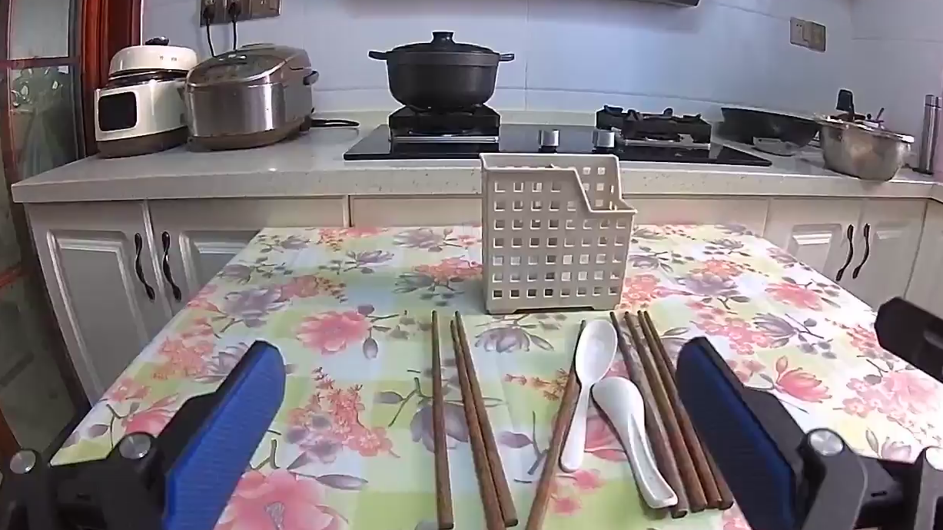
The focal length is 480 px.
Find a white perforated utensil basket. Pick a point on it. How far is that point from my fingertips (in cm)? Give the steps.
Where the fingertips would meet: pixel (480, 335), depth ≈ 13.1 cm
White perforated utensil basket: pixel (558, 224), depth ≈ 44.1 cm
Forward = object depth - fingertip depth = 44.1 - 13.1 = 31.0 cm
Right of the fingertips ≈ 7.2 cm
Down from the fingertips ≈ -2.3 cm
Straight-line distance = √(forward² + right² + down²) = √(31.0² + 7.2² + (-2.3)²) = 31.9 cm
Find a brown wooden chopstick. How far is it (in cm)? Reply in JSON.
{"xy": [438, 387], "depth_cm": 34.9}
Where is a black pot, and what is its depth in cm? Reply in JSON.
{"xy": [443, 75], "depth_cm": 87.1}
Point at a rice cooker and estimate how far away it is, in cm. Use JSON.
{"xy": [139, 107], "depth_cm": 82.7}
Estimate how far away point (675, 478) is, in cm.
24.7
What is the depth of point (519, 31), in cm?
120.6
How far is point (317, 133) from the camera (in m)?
1.08
